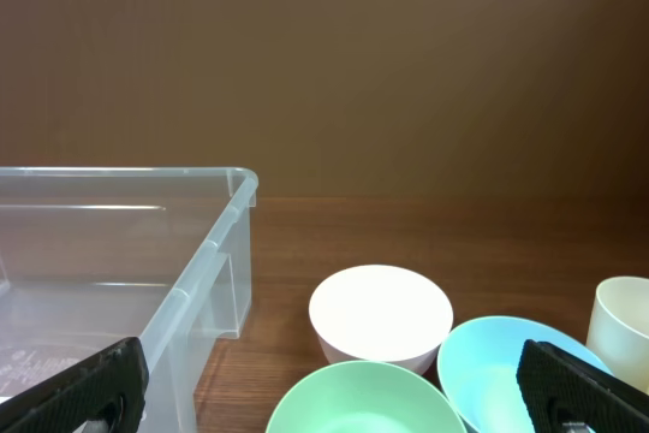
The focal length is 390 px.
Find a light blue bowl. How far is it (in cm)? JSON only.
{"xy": [478, 359], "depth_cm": 31.6}
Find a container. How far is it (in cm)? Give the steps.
Pixel: (361, 396)
Edge pixels: (284, 396), (444, 396)
Span in the image = 444 − 284 = 160 px
Physical span ≈ 10.3 cm
Depth = focal length × physical span ÷ span in the image = 390 × 10.3 ÷ 160 = 25.1 cm
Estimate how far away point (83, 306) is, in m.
0.397
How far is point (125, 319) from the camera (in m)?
0.379
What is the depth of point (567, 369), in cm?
7.7
